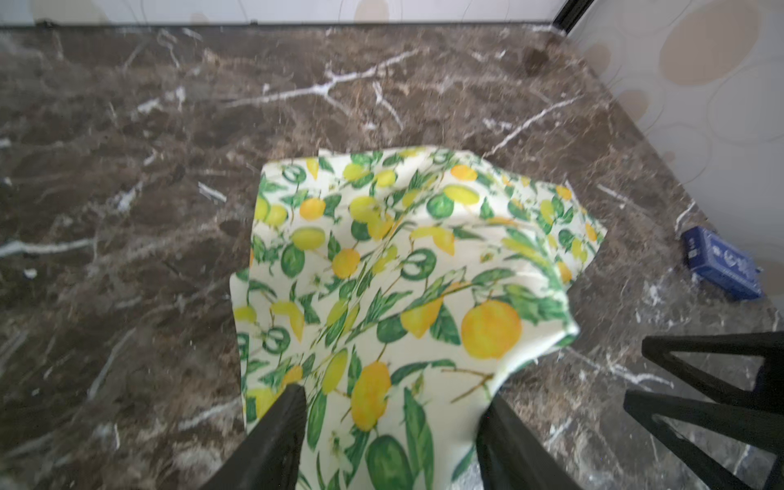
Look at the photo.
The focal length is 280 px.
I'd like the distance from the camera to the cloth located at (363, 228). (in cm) 23.6 cm
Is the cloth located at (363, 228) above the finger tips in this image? yes
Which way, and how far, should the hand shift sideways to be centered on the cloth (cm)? 1.9 cm left
